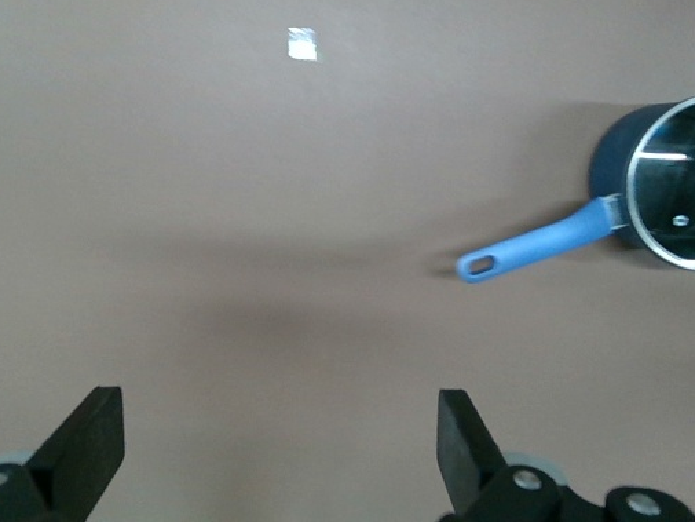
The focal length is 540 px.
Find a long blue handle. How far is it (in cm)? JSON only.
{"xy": [592, 222], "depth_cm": 50.4}
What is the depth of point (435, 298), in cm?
59.7
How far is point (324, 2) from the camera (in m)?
0.56
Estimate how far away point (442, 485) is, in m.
0.62
